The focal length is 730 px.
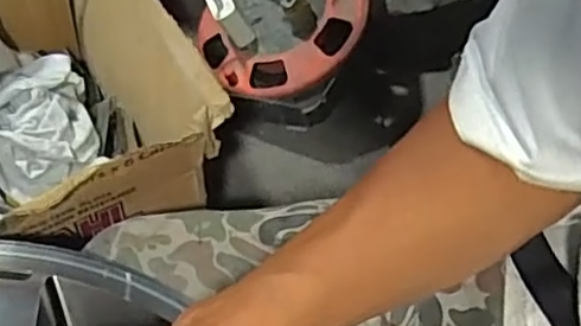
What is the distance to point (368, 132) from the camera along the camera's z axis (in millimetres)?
886

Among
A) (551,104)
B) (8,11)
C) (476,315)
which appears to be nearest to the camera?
(551,104)

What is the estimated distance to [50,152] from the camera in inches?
26.52

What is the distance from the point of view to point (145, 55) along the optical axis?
66.3cm

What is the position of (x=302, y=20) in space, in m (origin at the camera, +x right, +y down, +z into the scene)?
(0.012, -0.155, 0.803)

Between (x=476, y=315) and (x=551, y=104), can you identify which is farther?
(x=476, y=315)

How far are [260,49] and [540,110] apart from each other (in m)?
0.49

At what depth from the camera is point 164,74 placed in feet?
2.09

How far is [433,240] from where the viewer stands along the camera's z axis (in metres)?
0.37

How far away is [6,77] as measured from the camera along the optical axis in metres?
0.73

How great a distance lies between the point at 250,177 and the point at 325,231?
0.47m

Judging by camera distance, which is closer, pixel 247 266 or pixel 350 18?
pixel 247 266

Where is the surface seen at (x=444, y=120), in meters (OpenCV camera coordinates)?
(0.079, -0.022, 0.396)

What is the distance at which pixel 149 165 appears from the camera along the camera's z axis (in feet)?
1.86

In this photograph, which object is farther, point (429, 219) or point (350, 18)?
point (350, 18)

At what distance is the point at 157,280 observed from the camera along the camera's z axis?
1.613 ft

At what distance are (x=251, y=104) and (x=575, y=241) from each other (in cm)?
46.0

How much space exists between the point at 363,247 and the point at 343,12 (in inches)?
19.48

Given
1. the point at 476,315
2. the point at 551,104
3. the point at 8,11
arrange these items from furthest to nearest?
the point at 8,11 > the point at 476,315 > the point at 551,104

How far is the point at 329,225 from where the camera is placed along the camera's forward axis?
37.3cm

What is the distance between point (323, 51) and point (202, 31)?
0.17 meters

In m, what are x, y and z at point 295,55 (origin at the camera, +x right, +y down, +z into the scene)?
(0.004, -0.117, 0.800)

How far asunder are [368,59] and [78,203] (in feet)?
1.60
